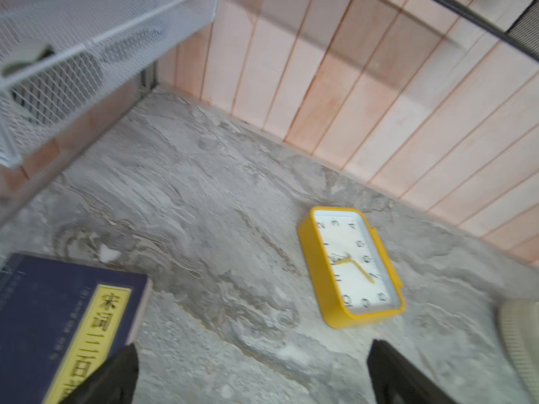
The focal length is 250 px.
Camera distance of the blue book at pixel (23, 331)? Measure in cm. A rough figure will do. 20 cm
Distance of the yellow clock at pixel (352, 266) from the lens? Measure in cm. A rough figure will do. 32 cm
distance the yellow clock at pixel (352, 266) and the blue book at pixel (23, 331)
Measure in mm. 340 mm
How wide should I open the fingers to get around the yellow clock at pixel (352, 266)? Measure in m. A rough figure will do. 0.11 m
